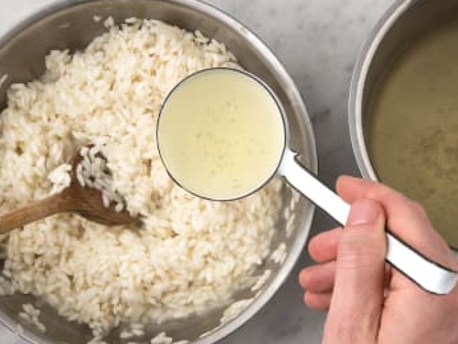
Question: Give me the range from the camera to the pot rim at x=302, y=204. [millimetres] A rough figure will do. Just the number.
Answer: 780

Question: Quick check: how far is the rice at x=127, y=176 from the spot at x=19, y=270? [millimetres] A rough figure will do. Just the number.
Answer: 85

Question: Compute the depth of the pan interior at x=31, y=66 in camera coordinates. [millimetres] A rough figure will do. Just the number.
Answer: 807

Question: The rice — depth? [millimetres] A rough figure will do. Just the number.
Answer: 787

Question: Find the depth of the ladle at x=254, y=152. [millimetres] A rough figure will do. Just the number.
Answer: 760

